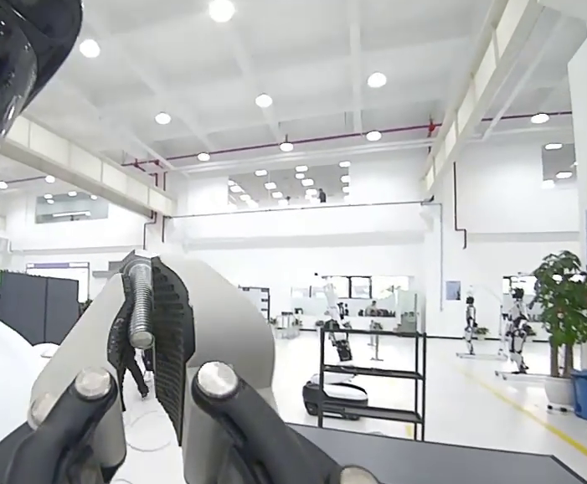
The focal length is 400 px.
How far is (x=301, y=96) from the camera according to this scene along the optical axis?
19.713 feet

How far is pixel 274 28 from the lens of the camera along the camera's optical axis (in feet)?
15.53

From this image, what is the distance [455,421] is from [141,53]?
5.02m

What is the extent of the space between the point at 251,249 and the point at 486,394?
382.4cm

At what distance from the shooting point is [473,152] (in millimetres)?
6916

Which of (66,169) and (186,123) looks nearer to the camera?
(66,169)

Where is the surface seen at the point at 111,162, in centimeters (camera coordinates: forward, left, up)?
(630.5, 299.0, 133.1)

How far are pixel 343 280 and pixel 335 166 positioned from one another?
1.91 m

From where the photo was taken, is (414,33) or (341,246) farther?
(341,246)

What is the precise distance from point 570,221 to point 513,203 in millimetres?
756

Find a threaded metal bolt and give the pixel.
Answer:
(139, 306)

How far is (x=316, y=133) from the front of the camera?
7.21 meters

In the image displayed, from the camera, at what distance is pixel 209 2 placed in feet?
13.89

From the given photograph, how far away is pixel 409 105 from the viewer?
22.800ft

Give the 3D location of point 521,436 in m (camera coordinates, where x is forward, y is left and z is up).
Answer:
(3.386, -1.717, -1.487)

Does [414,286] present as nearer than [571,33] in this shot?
No

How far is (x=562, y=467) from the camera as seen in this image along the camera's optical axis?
0.98 meters

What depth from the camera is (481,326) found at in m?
6.33
